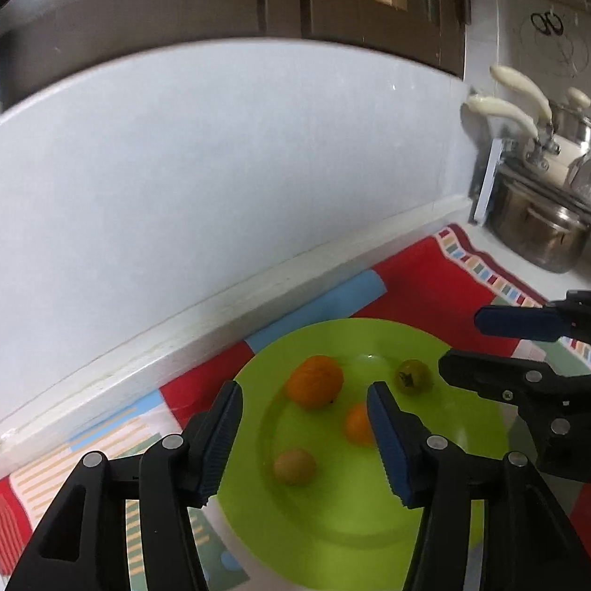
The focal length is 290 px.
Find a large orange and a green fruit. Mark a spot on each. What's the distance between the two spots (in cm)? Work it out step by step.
Large orange: pixel (314, 384), depth ≈ 19.7 cm
Green fruit: pixel (413, 373), depth ≈ 20.4 cm
Offset in the image plane ≈ 7.6 cm
Depth offset = 20.4 − 19.7 = 0.7 cm
Distance = √(offset in the image plane² + depth offset²) = √(7.6² + 0.7²) = 7.6 cm
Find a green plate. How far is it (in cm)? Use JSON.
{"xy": [340, 532], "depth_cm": 14.4}
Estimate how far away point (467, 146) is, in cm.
32.8
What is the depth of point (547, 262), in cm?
33.4
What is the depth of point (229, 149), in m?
0.158
